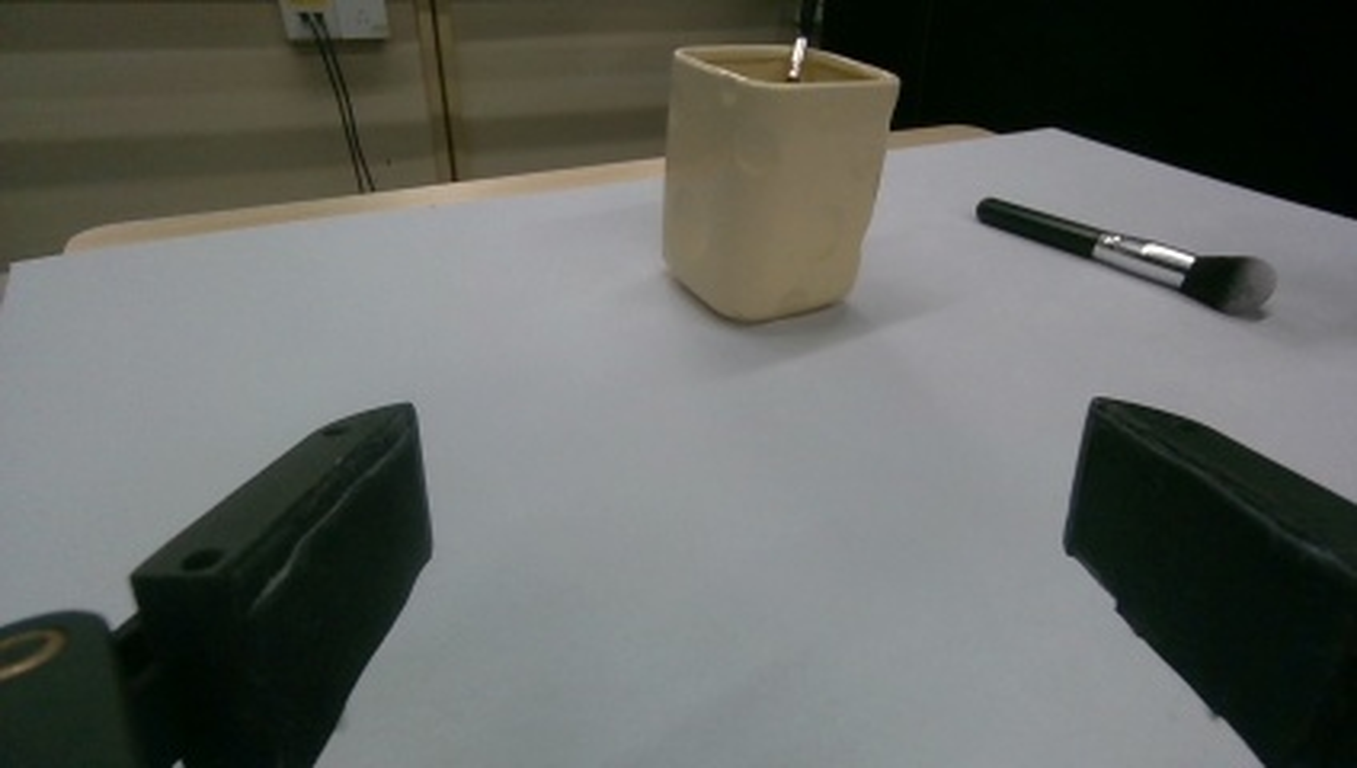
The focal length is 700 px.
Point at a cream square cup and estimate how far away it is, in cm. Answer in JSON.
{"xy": [776, 177], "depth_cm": 28.2}
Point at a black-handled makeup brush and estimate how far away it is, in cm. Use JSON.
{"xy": [1124, 251], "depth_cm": 40.5}
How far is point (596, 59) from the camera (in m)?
1.516
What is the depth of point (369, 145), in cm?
135.0
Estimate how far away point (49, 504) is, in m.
0.215
